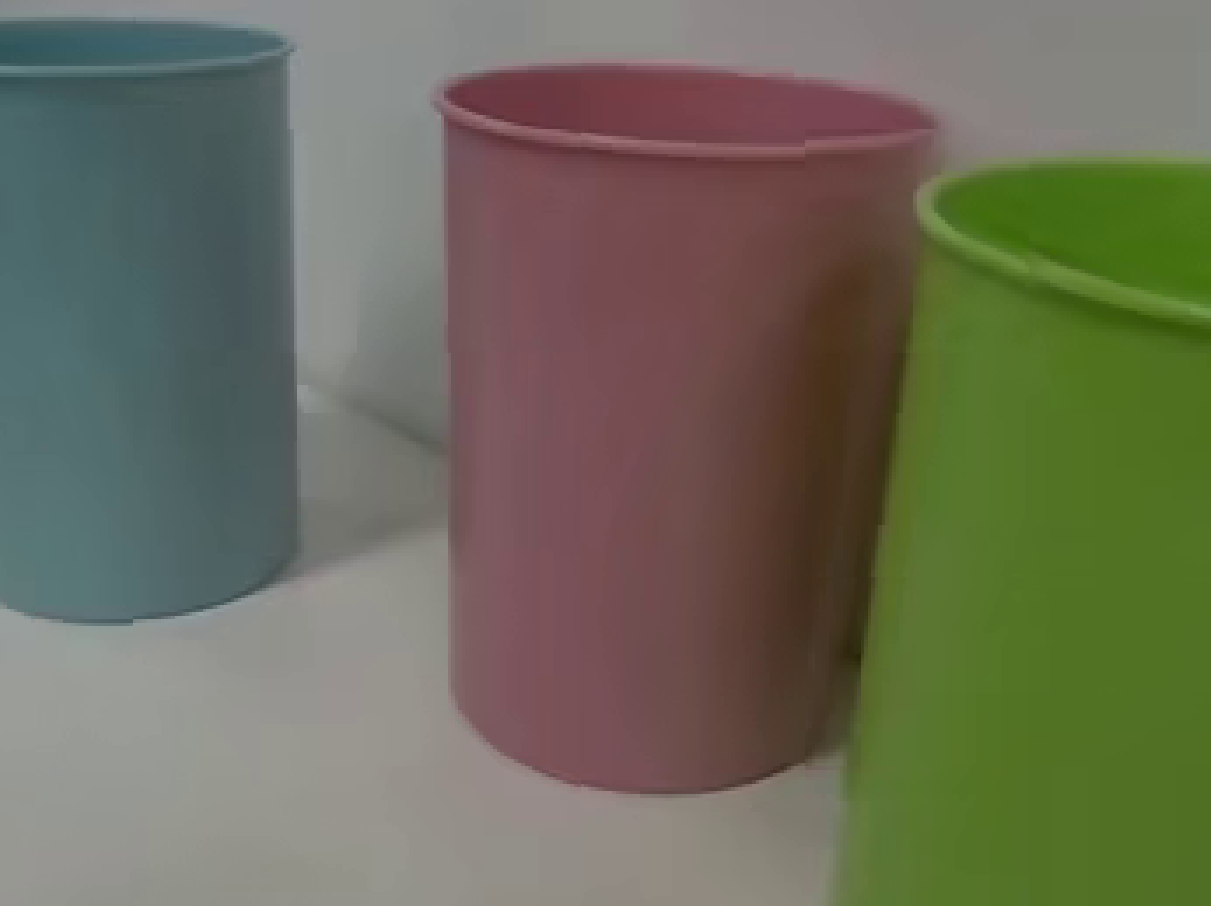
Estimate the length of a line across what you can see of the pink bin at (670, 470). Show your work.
Actual span ≈ 26.9 cm
Edge pixels: (687, 68), (687, 792)
Span in pixels = 792 - 68 = 724 px
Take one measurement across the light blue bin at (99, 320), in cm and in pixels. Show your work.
Actual span ≈ 26.9 cm
Edge pixels: (77, 21), (100, 623)
Span in pixels = sqrt((100 - 77)^2 + (623 - 21)^2) = 602 px
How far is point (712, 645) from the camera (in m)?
0.455
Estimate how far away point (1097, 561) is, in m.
0.280
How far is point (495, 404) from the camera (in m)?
0.439
